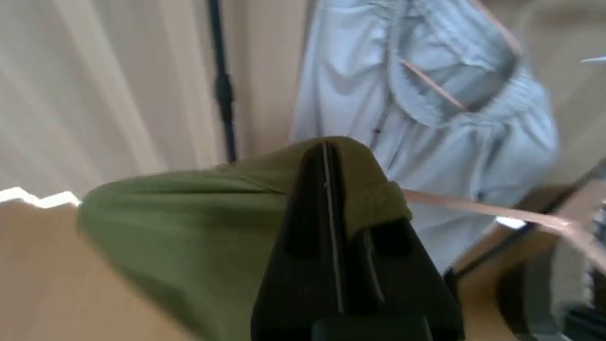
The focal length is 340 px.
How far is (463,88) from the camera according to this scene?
0.47 m

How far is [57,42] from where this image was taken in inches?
25.91

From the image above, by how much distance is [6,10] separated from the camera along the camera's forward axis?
60.9cm

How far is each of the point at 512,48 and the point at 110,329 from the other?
1.28 meters

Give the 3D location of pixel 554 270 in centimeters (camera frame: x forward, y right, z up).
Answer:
(91.2, 69.6, -27.7)

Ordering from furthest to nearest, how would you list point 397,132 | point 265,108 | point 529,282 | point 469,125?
point 529,282 > point 265,108 > point 397,132 > point 469,125

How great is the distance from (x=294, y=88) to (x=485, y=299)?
3.460 ft

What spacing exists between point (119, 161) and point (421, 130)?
2.887 ft

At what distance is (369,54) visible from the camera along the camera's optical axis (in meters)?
0.54

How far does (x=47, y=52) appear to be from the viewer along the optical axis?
2.237 feet

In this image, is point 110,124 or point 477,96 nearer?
point 477,96

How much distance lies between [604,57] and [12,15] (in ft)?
3.66

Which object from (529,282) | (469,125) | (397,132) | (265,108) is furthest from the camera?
(529,282)

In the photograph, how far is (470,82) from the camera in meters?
0.46

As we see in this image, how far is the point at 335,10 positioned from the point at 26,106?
30.38 inches

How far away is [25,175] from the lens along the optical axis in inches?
42.98

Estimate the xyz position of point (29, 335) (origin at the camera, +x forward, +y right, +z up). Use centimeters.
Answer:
(105.7, -84.1, -50.9)

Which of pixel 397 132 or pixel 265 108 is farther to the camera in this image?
pixel 265 108

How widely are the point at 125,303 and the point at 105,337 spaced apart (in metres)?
0.11

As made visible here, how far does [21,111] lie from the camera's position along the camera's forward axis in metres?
0.83

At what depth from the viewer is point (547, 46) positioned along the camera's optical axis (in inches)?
24.98

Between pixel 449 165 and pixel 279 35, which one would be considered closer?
pixel 449 165

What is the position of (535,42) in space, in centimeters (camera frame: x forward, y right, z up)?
(63.0, 44.6, 24.6)
